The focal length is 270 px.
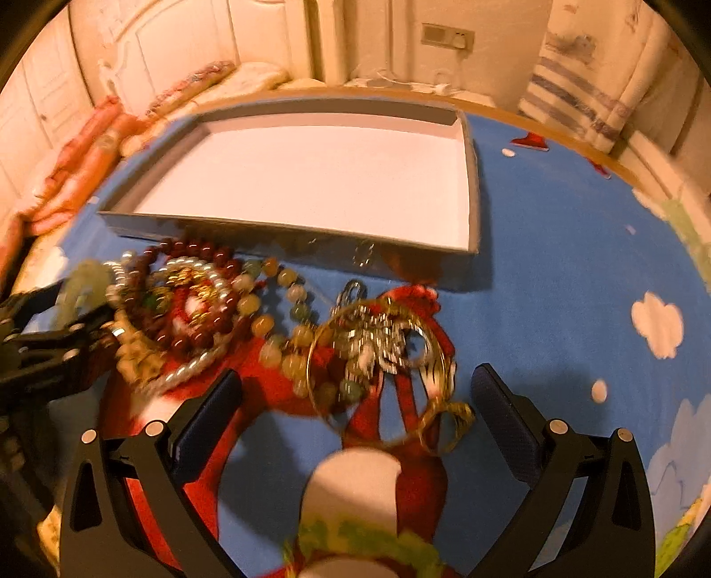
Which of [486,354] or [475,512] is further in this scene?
[486,354]

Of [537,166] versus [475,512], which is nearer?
[475,512]

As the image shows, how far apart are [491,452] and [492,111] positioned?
379 mm

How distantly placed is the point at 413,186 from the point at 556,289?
0.12m

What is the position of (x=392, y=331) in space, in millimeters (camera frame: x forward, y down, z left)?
(119, 17, -15)

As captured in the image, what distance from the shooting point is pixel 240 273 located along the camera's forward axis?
13.3 centimetres

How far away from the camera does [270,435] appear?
0.10 m

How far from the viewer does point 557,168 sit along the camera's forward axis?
0.20 meters

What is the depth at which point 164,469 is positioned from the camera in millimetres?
47

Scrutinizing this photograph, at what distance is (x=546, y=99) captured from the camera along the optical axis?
41.7 cm

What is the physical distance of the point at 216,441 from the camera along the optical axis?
0.266ft

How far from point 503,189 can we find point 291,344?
183 mm

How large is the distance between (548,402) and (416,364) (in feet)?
0.23

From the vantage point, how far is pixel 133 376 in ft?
0.32

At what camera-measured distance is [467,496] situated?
0.273 feet

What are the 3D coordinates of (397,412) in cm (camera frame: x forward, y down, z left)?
(10.5, 4.9, -1.6)

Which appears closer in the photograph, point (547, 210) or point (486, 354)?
point (486, 354)
